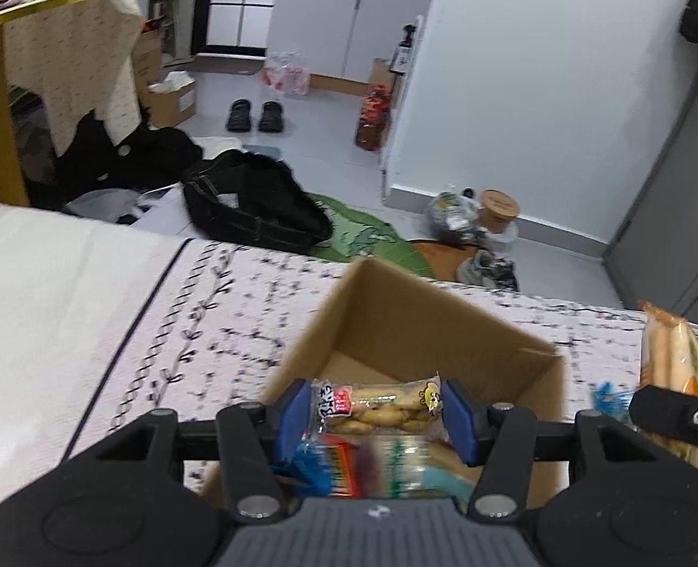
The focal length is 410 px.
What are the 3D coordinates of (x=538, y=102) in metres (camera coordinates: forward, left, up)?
(1.101, -0.596, 0.588)

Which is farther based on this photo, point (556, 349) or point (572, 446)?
point (556, 349)

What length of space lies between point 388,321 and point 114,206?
1.019 m

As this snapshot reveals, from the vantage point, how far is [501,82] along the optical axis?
1.087 m

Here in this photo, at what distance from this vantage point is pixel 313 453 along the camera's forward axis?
202 millimetres

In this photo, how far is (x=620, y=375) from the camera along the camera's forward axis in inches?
13.40

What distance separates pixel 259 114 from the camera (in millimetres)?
1804

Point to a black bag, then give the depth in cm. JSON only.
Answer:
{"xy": [256, 206], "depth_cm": 94.5}

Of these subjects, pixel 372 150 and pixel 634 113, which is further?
pixel 372 150

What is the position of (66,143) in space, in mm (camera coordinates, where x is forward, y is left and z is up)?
(835, 759, 372)

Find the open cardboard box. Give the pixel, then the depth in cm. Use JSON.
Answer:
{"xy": [397, 321], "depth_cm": 27.8}

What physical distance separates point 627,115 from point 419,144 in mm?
747

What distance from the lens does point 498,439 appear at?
8.0 centimetres

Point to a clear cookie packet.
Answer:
(375,407)

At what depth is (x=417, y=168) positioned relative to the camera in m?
1.333

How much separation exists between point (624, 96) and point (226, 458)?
146.9 centimetres

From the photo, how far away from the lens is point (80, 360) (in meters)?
0.275

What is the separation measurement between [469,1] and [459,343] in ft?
3.720

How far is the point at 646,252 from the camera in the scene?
1.158m
